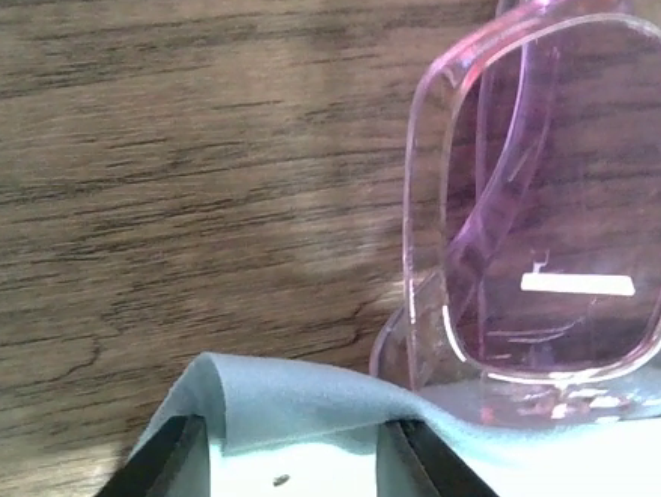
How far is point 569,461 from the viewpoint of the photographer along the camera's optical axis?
0.398ft

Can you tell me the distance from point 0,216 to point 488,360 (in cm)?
8.8

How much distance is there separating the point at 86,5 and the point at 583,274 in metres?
0.099

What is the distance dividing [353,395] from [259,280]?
0.082 ft

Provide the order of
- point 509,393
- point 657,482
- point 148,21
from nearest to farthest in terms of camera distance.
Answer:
point 148,21 → point 509,393 → point 657,482

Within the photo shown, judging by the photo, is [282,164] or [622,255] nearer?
[282,164]

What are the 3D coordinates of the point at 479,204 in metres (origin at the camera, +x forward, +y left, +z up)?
(0.106, -0.026, 0.008)

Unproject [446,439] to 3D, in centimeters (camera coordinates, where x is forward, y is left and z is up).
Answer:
(10.2, -2.0, -3.2)

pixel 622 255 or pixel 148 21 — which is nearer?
pixel 148 21

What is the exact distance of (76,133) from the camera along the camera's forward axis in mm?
86

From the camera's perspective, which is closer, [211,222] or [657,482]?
[211,222]

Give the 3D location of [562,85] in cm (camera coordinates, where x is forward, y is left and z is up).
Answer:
(10.4, -4.0, 2.8)

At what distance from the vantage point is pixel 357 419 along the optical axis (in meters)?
0.089

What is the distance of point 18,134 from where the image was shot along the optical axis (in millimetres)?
84

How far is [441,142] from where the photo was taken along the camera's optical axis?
10.1 cm

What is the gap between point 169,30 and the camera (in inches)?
3.36

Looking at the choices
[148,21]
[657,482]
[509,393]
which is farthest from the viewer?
[657,482]

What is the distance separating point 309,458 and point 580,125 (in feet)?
0.248

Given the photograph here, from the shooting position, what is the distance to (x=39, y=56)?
0.268ft

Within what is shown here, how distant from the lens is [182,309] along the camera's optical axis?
97 mm

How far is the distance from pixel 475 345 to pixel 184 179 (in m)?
0.061

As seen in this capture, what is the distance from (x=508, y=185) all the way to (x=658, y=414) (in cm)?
5.9

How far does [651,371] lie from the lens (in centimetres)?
12.2
